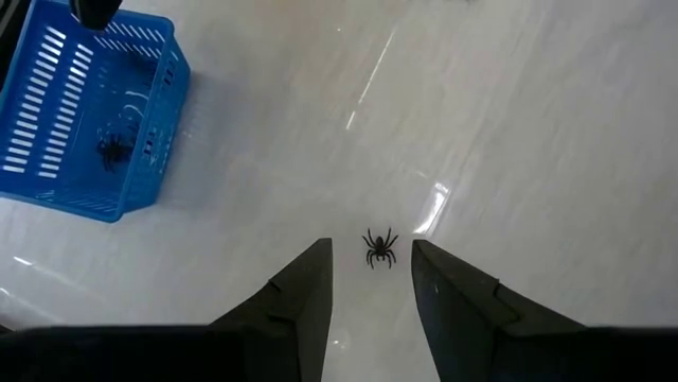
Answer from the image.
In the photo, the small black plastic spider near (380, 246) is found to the right of the gripper.
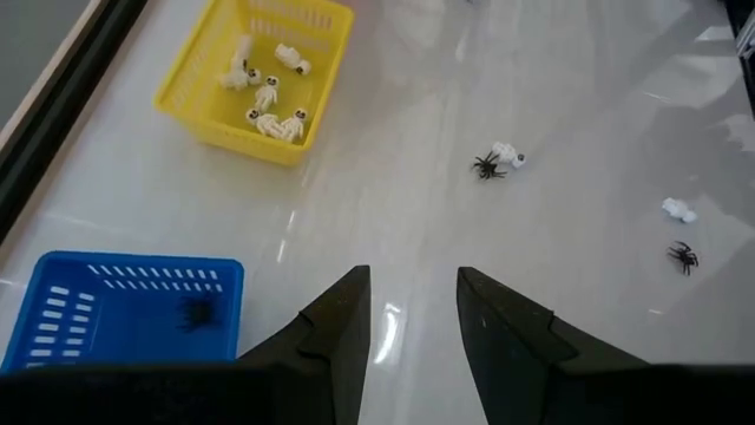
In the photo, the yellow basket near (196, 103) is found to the left of the gripper.
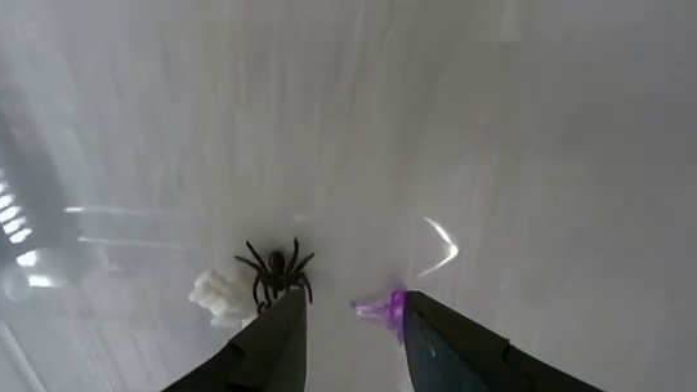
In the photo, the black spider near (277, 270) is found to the left of the gripper.
